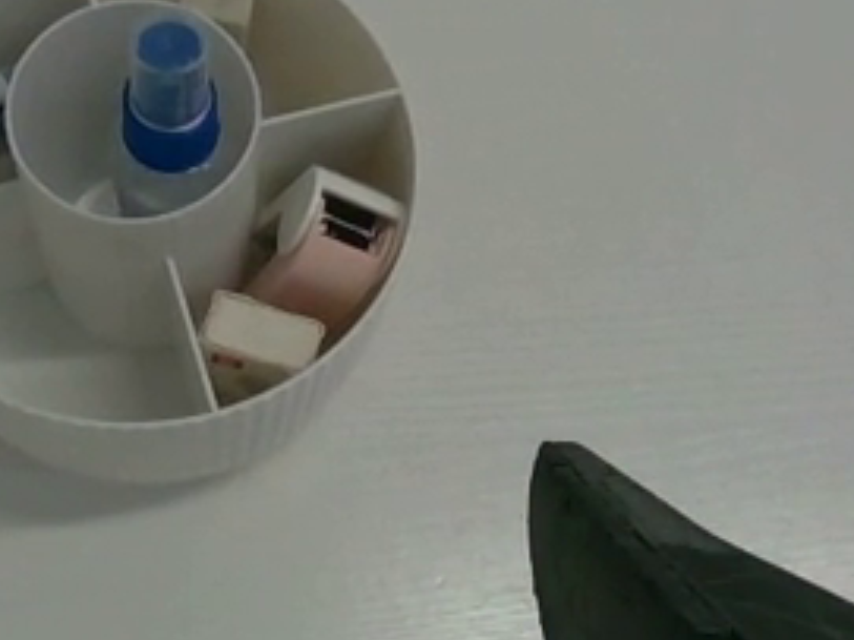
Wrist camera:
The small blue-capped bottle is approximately 0.022 m in width.
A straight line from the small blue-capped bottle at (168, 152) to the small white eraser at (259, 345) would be 0.058 m long.
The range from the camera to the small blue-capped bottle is 0.288 m.
